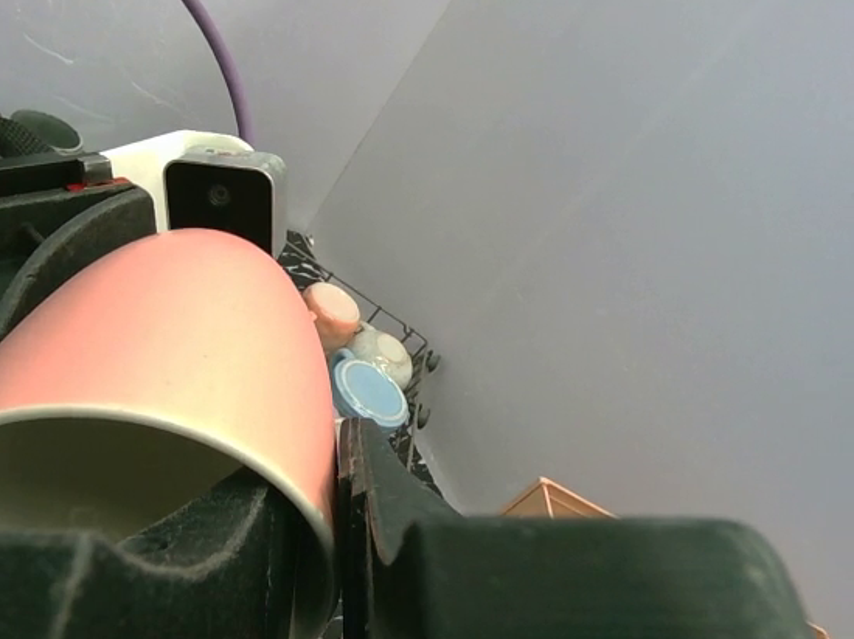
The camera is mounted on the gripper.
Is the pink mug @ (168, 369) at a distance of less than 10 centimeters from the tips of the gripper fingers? yes
